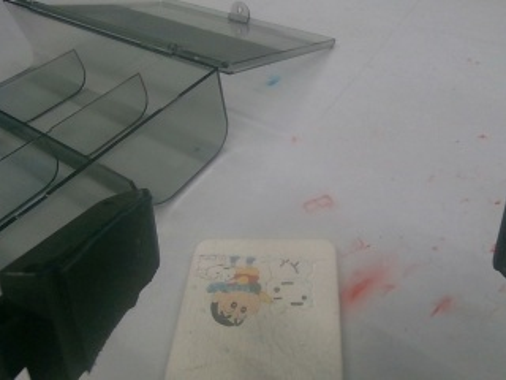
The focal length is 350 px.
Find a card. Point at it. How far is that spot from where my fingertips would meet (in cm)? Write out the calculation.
Where the fingertips would meet: pixel (323, 209), depth ≈ 11.2 cm
Card: pixel (258, 331), depth ≈ 11.9 cm
Forward = object depth - fingertip depth = 11.9 - 11.2 = 0.7 cm
Right of the fingertips ≈ -2.2 cm
Down from the fingertips ≈ 4.3 cm
Straight-line distance = sqrt(forward^2 + right^2 + down^2) = sqrt(0.7^2 + (-2.2)^2 + 4.3^2) = 4.9 cm
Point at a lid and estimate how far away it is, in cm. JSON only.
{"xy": [233, 43], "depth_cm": 26.0}
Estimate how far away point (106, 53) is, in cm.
19.6
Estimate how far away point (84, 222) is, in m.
0.07
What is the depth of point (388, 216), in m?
0.15
